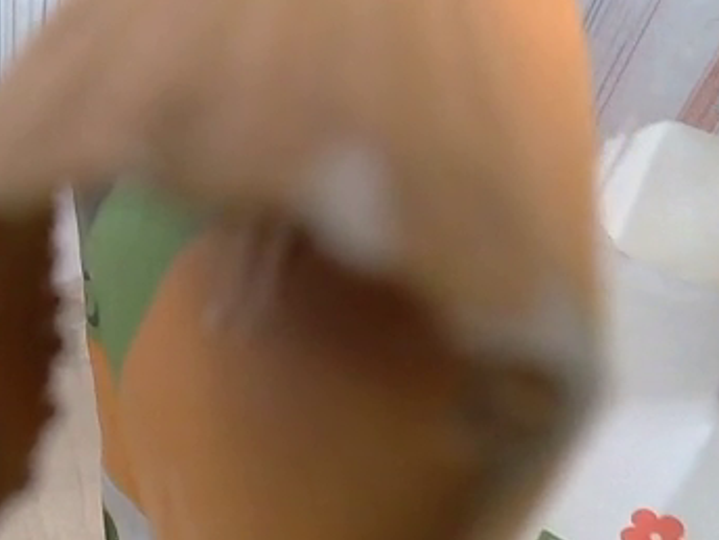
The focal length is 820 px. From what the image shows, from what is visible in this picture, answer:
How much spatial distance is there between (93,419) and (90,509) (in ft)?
0.233

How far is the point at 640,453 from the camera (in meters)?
0.311

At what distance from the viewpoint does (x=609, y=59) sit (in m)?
0.710

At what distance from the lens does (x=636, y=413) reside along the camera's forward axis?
0.998 feet

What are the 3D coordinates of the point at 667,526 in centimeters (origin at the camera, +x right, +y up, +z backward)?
(11.9, -10.0, -32.2)

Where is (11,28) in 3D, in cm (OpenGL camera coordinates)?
(-20.5, 14.2, -47.3)

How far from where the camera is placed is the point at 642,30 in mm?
688

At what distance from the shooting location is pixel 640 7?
0.684m

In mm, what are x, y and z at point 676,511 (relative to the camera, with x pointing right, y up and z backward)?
(120, -93, -317)

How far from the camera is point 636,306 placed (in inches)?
11.46

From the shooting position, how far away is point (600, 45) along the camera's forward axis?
710 millimetres

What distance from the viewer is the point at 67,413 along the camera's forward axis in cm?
51.8

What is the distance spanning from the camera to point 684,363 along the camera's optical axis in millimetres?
292
